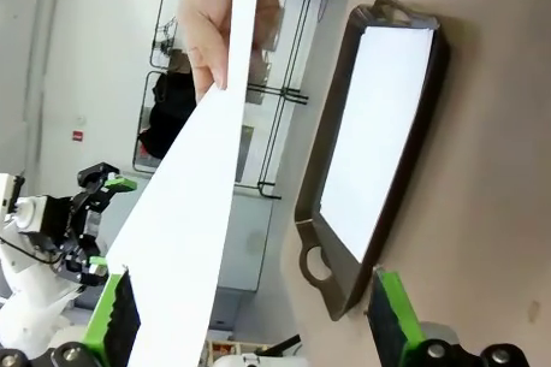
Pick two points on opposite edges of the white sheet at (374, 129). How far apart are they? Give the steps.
True size: about 30.1 cm
Opposite edges: (345, 245), (400, 28)
Size in the image = sqrt((400 - 345)^2 + (245 - 28)^2) = 224 px
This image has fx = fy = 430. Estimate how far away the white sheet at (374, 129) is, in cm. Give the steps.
Depth = focal length * true size / size in the image = 430 * 30.1 / 224 = 57.8 cm
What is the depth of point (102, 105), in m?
4.245
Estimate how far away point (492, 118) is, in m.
0.336
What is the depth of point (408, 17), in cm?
50.4
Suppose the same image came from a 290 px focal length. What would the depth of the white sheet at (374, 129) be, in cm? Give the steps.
Depth = focal length * true size / size in the image = 290 * 30.1 / 224 = 39.0 cm
